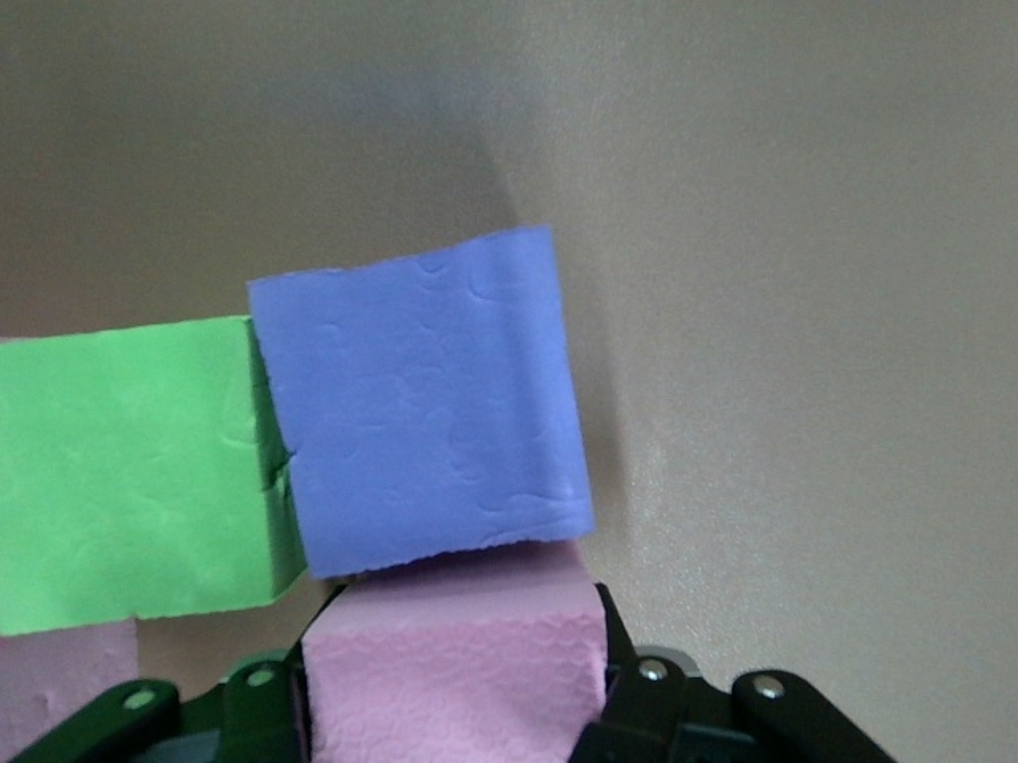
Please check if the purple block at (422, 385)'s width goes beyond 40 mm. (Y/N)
Y.
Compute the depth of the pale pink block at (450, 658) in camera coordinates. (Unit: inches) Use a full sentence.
The pale pink block at (450, 658) has a depth from the camera of 4.6 in.
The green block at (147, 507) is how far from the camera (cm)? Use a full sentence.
The distance between the lens and the green block at (147, 507) is 11.4 cm.
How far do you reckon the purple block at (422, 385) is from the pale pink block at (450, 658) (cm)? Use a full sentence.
The Euclidean distance from the purple block at (422, 385) to the pale pink block at (450, 658) measures 5.2 cm.
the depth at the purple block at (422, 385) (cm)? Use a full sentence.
Seen from the camera, the purple block at (422, 385) lies at a depth of 11.8 cm.
